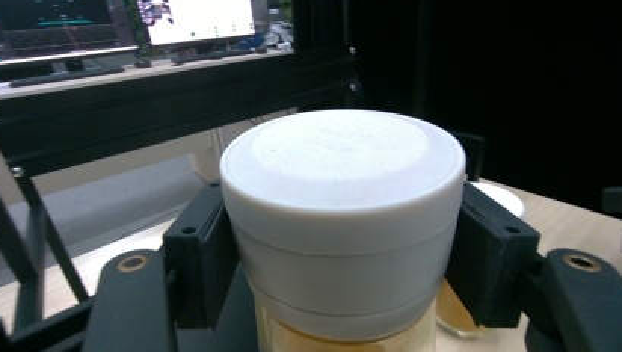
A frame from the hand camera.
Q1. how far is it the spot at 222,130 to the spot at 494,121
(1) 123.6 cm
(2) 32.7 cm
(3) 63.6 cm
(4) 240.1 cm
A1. 1

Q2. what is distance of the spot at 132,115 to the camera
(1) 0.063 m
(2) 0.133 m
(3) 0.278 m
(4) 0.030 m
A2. 3

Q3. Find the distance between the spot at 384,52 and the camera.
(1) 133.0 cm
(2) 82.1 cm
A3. 1

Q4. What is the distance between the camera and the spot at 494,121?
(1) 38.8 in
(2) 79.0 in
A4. 1

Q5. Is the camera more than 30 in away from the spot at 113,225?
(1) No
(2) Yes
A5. 2

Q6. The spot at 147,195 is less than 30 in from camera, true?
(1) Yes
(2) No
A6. 2

